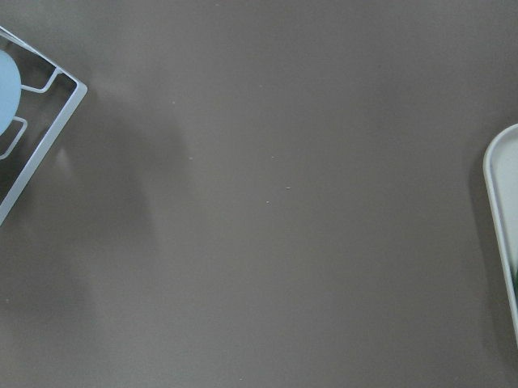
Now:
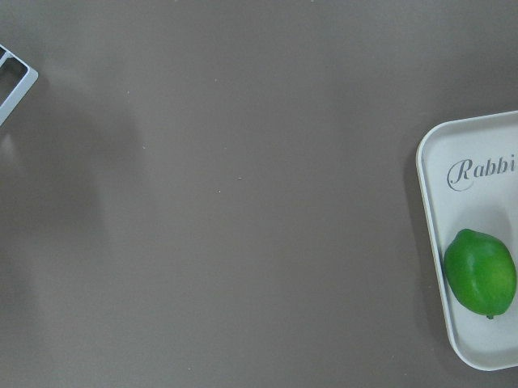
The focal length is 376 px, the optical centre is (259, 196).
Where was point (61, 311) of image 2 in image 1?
[117, 319]
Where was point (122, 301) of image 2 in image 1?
[173, 310]
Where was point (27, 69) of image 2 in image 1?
[77, 83]
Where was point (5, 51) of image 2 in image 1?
[55, 67]
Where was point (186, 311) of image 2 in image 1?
[236, 322]
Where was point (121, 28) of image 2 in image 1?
[164, 36]
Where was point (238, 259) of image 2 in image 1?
[287, 271]
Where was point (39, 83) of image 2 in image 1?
[88, 97]
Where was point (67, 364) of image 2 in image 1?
[124, 369]
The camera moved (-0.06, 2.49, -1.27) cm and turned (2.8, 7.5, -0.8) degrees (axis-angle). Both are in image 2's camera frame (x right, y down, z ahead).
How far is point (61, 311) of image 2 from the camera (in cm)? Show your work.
Same point in image 1: (117, 319)
Lens distortion: small
Without the rotation = (117, 319) rotated by (-2.8, -7.5, 0.8) degrees = (52, 346)
Parallax in y = 346 - 311 = 35 px
Pixels from centre = 346 - 196 = 150 px
Depth = (focal length · move down - pixels from centre · move ahead) / parallax = (376 · 2.49 - 150 · (-1.27)) / 35 = (936.24 - (-190.5)) / 35 = 1126.74 / 35 = 32.2 cm
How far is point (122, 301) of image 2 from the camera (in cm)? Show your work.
Same point in image 1: (173, 310)
Lens distortion: small
Without the rotation = (173, 310) rotated by (-2.8, -7.5, 0.8) degrees = (116, 334)
Parallax in y = 334 - 301 = 33 px
Pixels from centre = 334 - 196 = 138 px
Depth = (focal length · move down - pixels from centre · move ahead) / parallax = (376 · 2.49 - 138 · (-1.27)) / 33 = (936.24 - (-175.26)) / 33 = 1111.5 / 33 = 33.7 cm
